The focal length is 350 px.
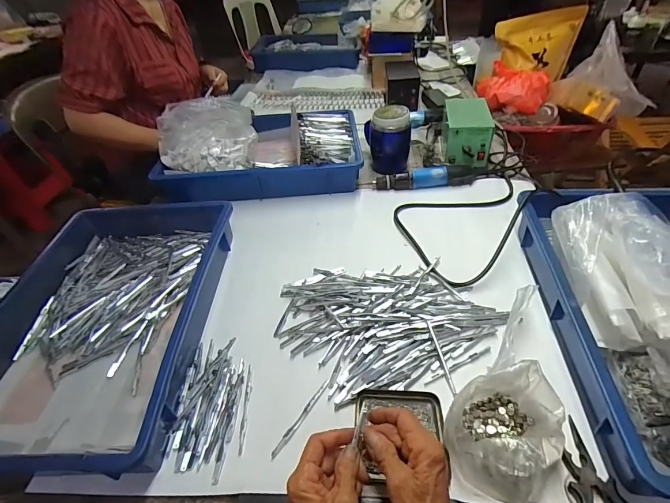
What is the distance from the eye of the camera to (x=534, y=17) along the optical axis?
103.8 centimetres

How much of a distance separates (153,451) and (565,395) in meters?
0.479

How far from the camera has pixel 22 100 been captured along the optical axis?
43.26 inches

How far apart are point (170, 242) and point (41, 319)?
0.222 meters

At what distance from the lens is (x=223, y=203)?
642mm

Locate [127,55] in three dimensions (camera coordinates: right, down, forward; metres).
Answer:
(-0.530, -0.501, 0.904)

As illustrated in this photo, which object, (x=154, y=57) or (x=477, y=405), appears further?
(x=154, y=57)

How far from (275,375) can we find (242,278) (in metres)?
0.193

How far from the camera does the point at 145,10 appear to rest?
0.960 meters

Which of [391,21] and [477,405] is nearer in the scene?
[477,405]

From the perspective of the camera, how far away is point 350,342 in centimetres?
48.1

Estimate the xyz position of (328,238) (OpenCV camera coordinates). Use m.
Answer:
(-0.012, -0.025, 0.676)

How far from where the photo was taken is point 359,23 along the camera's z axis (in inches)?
61.32

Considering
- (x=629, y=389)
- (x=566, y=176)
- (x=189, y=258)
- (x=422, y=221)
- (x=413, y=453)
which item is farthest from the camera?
(x=566, y=176)

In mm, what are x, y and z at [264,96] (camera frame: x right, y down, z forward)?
(-247, -544, 1239)

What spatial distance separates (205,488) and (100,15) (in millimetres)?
1019

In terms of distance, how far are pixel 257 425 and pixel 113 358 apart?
0.786ft

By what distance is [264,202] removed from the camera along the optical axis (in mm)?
756

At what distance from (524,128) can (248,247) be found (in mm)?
788

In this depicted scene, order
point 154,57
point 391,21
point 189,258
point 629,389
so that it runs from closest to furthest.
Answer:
point 629,389, point 189,258, point 154,57, point 391,21

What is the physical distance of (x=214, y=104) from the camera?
752 millimetres

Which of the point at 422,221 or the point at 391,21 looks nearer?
the point at 422,221

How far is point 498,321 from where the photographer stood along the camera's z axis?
19.63 inches
